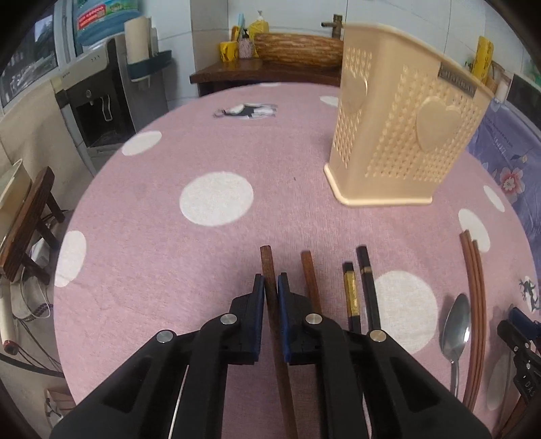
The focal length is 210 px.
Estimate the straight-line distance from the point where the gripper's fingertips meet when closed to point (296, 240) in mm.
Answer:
42

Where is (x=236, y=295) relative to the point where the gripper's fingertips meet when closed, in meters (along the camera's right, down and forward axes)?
(-0.023, 0.011, 0.002)

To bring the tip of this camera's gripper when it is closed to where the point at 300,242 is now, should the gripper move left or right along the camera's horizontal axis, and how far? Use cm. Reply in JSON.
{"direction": "right", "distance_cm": 2.2}

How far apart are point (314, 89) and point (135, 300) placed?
0.51 meters

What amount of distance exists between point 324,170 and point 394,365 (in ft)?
0.64

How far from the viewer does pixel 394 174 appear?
154mm

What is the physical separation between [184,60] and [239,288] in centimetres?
86.3

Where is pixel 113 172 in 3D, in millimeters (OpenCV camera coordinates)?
(-214, -73, 214)

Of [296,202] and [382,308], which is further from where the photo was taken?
[296,202]

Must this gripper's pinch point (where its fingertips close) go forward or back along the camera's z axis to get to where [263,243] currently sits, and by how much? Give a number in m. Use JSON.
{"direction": "forward", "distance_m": 0.027}

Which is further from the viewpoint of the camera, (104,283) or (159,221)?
(159,221)

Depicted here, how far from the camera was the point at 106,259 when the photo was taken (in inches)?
5.55

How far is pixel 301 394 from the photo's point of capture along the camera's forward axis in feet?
0.31

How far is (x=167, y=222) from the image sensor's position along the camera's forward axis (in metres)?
0.17

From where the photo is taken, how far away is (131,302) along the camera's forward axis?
0.12 metres

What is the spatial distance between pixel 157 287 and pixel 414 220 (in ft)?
0.78

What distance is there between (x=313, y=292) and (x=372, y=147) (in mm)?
112

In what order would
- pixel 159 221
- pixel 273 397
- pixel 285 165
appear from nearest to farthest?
pixel 273 397 < pixel 159 221 < pixel 285 165

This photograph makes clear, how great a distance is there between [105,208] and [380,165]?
0.28 m

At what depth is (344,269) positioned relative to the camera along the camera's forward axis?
0.464 ft

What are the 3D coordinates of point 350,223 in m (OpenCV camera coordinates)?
(0.069, -0.003, 0.170)

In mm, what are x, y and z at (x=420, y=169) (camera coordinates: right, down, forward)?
(136, -52, 148)

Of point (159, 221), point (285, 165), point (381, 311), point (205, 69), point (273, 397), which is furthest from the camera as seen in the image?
point (205, 69)

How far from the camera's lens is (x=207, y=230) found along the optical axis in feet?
0.54

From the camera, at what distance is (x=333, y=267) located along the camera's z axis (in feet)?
0.48

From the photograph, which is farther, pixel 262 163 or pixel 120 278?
pixel 262 163

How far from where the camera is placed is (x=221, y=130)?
0.26 m
